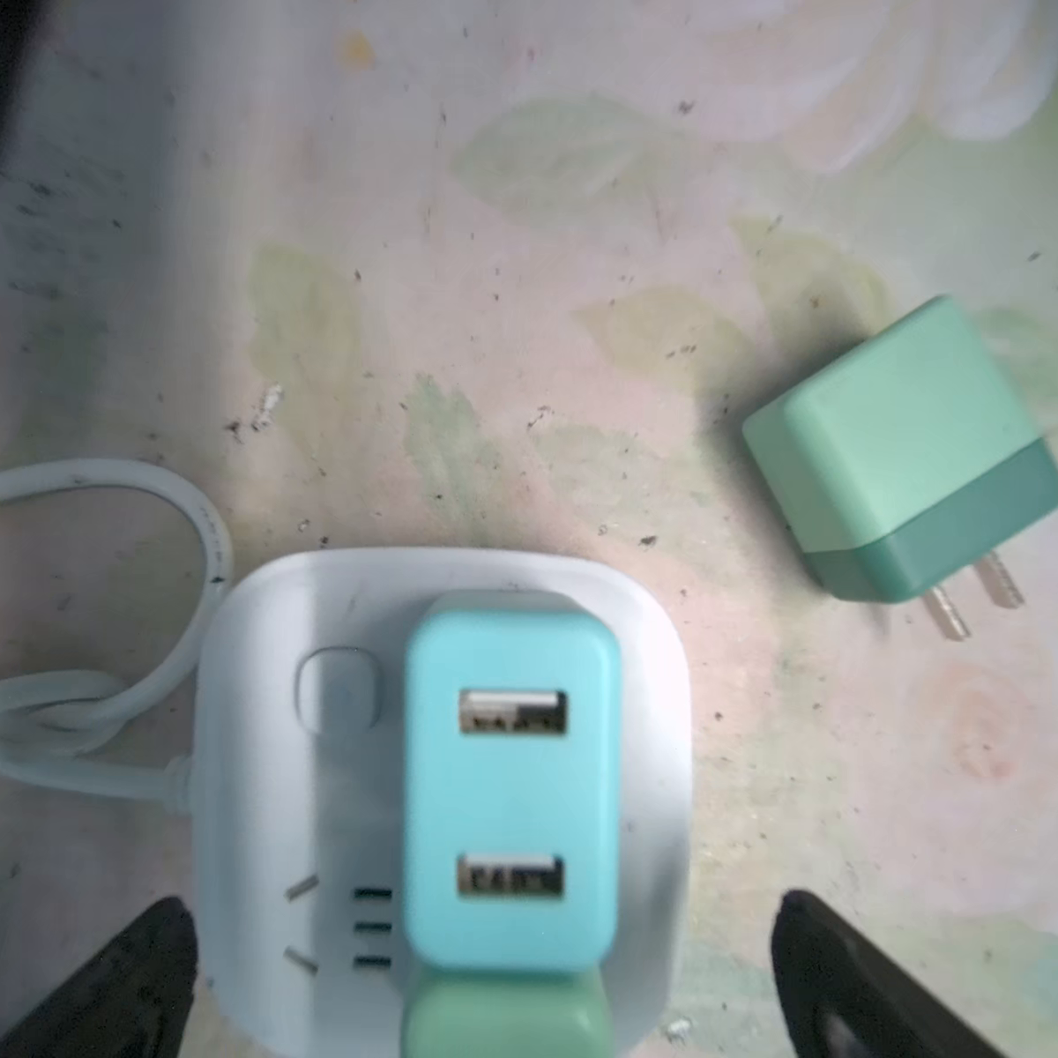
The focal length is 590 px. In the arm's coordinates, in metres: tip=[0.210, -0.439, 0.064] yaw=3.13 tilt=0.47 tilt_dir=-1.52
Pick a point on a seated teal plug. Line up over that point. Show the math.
Seated teal plug: pixel (514, 788)
Spot straight below the gripper: (482, 902)
Offset right in the image ≈ 0.005 m
Offset up in the image ≈ 0.027 m
Image right, in the arm's axes = (cos(yaw), sin(yaw)) = (cos(3.13), sin(3.13)) = (-1.000, 0.012)
Image up, in the arm's axes = (-sin(yaw), cos(yaw)) = (-0.012, -1.000)
Move = offset right · image right + offset up · image up = 0.005 · (-1.000, 0.012) + 0.027 · (-0.012, -1.000) = (-0.005, -0.027) m
New position = tip + move = (0.210, -0.439) + (-0.005, -0.027) = (0.205, -0.466) m
Length of the move = √((-0.005)² + (-0.027)²) = 0.027 m
Lined up to begin with (within 0.02 m)? 0.027 ≥ 0.02, so no
